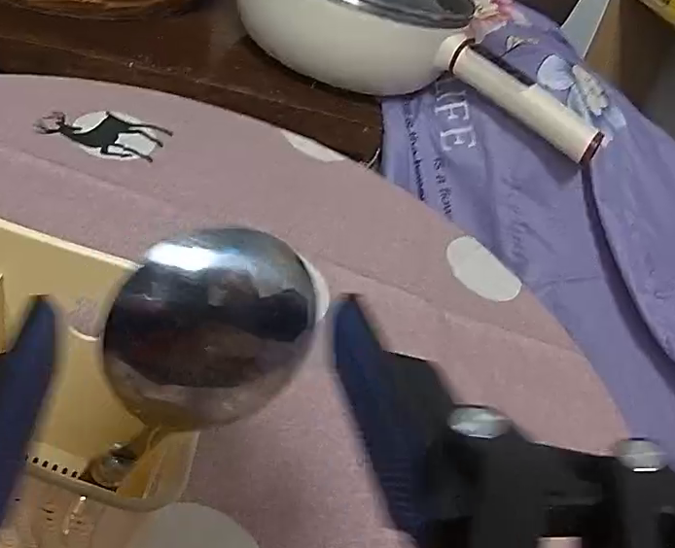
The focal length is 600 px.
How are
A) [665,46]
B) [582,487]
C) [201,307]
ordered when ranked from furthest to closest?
1. [665,46]
2. [201,307]
3. [582,487]

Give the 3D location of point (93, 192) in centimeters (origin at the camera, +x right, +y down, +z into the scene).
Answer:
(-17.4, -5.6, 40.0)

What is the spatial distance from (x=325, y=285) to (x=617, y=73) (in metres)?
0.958

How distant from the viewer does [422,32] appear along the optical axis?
568 mm

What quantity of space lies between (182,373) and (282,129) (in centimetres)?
51.4

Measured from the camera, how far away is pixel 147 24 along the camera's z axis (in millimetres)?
622

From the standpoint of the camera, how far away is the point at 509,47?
628 mm

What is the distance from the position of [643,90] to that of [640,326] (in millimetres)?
750

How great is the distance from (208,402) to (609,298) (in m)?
0.568

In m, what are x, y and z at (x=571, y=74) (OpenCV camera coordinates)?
(0.270, -0.203, 0.605)

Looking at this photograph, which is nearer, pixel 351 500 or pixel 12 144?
pixel 351 500

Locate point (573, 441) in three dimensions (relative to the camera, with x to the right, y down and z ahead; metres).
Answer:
(0.168, 0.121, 0.385)

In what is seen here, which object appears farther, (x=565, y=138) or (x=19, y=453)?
(x=565, y=138)

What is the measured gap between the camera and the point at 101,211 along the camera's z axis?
0.389 meters

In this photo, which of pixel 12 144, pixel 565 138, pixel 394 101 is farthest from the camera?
pixel 394 101

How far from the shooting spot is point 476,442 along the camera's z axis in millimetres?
81

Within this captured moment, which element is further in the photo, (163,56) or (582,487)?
(163,56)

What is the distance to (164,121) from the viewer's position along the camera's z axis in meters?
0.493

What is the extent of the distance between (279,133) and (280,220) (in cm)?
12.3

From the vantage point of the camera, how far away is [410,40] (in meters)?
0.570

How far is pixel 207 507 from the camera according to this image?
0.907 feet

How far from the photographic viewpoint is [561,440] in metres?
0.384

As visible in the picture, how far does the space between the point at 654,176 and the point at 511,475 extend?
666 millimetres
